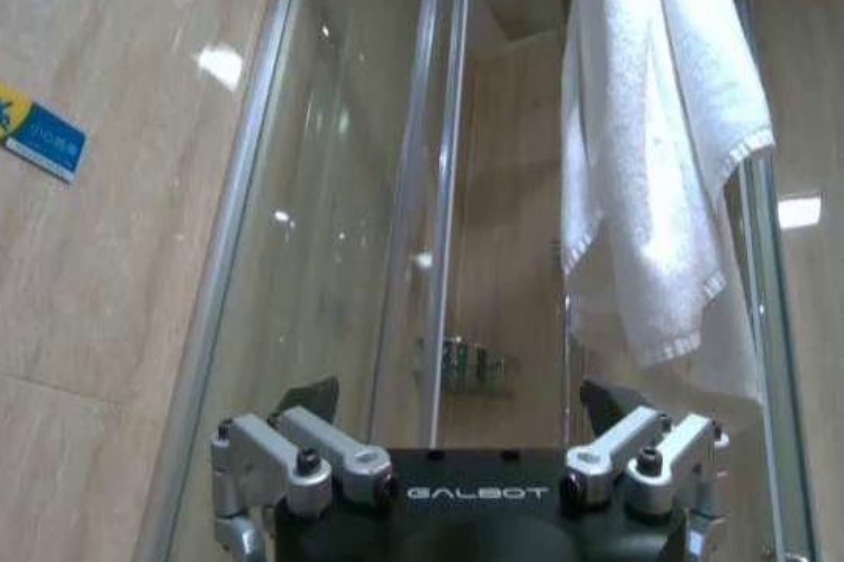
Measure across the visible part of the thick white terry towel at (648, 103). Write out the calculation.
Actual size ≈ 24.5 cm
Edge pixels: (563, 103), (765, 103)
Apparent size = 765 - 563 = 202 px
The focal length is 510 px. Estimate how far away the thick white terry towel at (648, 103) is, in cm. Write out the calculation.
Depth = focal length * actual size / apparent size = 510 * 24.5 / 202 = 61.9 cm
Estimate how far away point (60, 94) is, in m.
0.726
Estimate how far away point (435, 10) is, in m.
0.827
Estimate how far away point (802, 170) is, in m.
1.264
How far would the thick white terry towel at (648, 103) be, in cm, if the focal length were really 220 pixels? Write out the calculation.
Depth = focal length * actual size / apparent size = 220 * 24.5 / 202 = 26.7 cm
